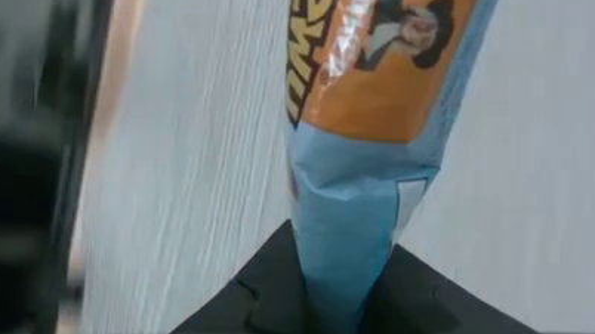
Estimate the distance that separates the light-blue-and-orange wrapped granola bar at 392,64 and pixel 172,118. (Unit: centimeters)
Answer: 28.1 cm or so.
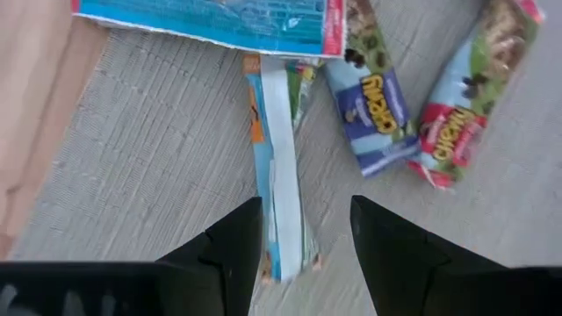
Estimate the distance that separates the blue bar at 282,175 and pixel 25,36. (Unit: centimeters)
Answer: 14.8 cm or so.
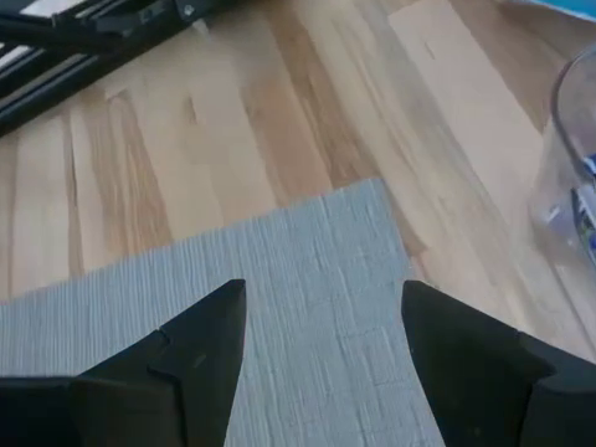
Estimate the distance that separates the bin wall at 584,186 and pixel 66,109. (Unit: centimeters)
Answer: 44.3 cm or so.
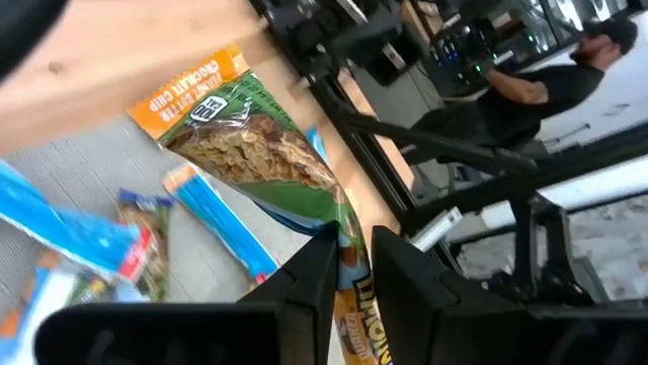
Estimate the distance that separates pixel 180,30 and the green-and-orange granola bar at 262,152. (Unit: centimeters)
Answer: 34.5 cm or so.
